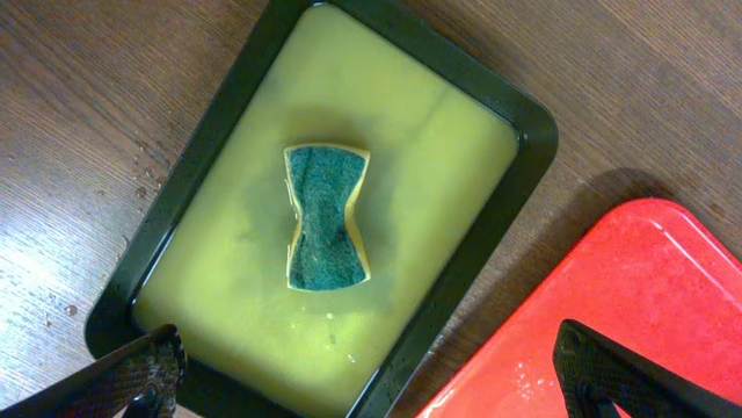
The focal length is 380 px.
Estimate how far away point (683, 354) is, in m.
0.292
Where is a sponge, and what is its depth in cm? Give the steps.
Location: (326, 167)
Edges: (326, 144), (326, 289)
Size in pixels = 289 - 144 = 145 px
True size ≈ 9.0 cm
Distance = focal length * true size / size in pixels = 380 * 9.0 / 145 = 23.6 cm
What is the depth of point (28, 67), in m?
0.241
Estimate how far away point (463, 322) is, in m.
0.279
